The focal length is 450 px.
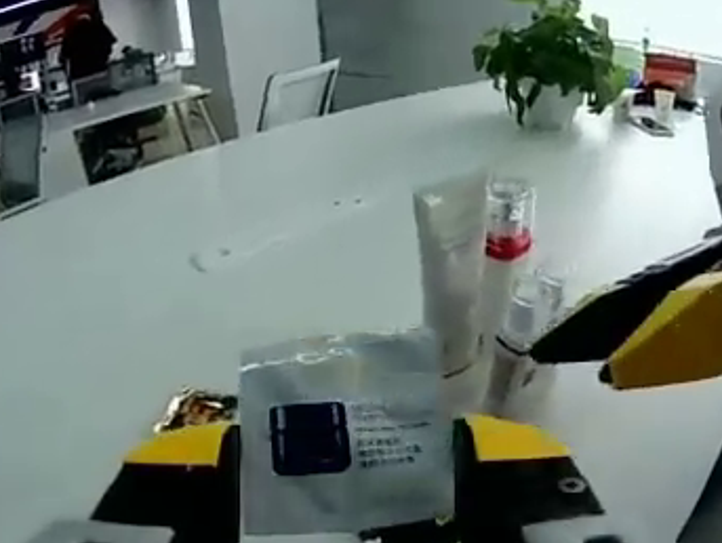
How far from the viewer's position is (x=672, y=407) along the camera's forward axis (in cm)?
30.4

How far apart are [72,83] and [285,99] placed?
112.60 inches

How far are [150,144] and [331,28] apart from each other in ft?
6.044

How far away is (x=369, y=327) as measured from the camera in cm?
45.0

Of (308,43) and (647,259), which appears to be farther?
(308,43)

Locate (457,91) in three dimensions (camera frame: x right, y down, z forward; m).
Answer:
(0.348, -0.628, 1.455)

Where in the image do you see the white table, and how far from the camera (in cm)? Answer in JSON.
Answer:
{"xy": [150, 289], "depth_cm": 53.9}

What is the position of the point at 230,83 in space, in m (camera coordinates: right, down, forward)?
(-0.846, -1.204, 2.602)

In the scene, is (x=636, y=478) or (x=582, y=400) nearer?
(x=636, y=478)

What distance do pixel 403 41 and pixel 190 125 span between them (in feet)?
5.858

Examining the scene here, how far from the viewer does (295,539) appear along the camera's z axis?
262mm

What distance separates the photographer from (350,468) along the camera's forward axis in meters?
0.112

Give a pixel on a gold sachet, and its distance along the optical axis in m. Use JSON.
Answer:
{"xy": [192, 407], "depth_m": 0.368}

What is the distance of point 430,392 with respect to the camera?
129 mm

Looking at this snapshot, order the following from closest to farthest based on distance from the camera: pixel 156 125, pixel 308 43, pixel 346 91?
pixel 308 43
pixel 156 125
pixel 346 91

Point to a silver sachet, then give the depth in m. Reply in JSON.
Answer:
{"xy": [342, 417], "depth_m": 0.122}

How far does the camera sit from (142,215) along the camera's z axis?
0.748 metres

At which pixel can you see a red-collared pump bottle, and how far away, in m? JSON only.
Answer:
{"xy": [510, 243], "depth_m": 0.313}

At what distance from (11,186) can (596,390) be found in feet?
7.264

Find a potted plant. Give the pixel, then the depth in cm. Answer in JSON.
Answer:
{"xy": [552, 53], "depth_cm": 84.4}

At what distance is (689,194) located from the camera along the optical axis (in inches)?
25.04

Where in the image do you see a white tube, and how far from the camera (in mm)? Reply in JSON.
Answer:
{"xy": [453, 270], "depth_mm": 288}

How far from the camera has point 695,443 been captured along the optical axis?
0.266m
